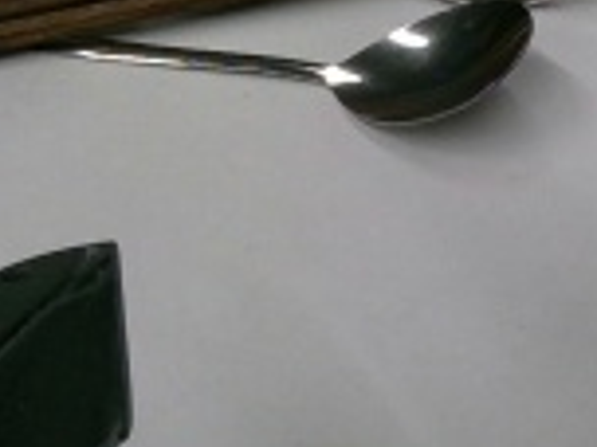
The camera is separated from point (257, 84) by 21.3cm.
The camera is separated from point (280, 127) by 20.2cm.
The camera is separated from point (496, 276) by 16.3cm.
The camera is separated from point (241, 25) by 22.9cm.
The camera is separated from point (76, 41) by 23.6cm.
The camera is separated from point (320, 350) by 16.2cm.
